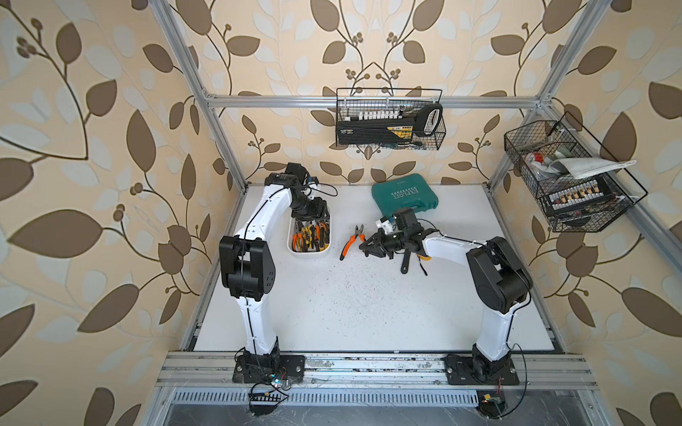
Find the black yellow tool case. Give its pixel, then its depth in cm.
(351, 132), 84.6 cm
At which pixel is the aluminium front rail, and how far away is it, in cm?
(177, 370), 76.6 cm
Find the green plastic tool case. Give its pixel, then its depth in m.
(410, 193), 1.133 m
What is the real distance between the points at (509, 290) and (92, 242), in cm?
86.8
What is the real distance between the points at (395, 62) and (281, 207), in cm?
61.3
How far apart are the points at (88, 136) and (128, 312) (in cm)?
42.0
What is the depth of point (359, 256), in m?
1.000
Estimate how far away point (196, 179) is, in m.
0.917
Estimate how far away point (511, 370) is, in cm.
74.8
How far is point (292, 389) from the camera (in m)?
0.724
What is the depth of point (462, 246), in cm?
59.0
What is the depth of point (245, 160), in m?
1.168
